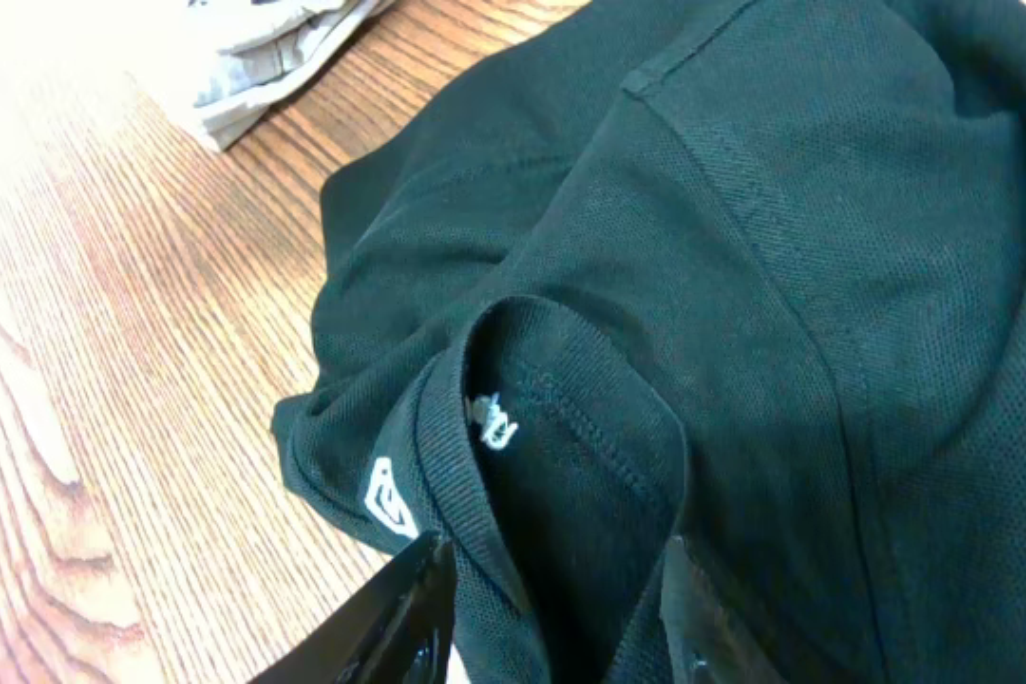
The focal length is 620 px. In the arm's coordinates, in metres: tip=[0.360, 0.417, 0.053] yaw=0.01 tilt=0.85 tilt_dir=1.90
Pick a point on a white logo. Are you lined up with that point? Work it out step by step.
White logo: pixel (392, 496)
Going straight down, the gripper lands at: (616, 569)
Offset right in the picture ≈ -0.044 m
Offset up in the picture ≈ 0.013 m
Picture right, in the arm's axes = (cos(yaw), sin(yaw)) = (cos(0.01), sin(0.01)) = (1.000, 0.010)
Picture up, in the arm's axes = (-sin(yaw), cos(yaw)) = (-0.010, 1.000)
Move = offset right · picture right + offset up · picture up = -0.044 · (1.000, 0.010) + 0.013 · (-0.010, 1.000) = (-0.044, 0.013) m
Goal = tip + move = (0.360, 0.417) + (-0.044, 0.013) = (0.316, 0.430) m
Length of the move = √((-0.044)² + 0.013²) = 0.046 m
Lined up (within 0.02 m)? 0.046 ≥ 0.02, so no
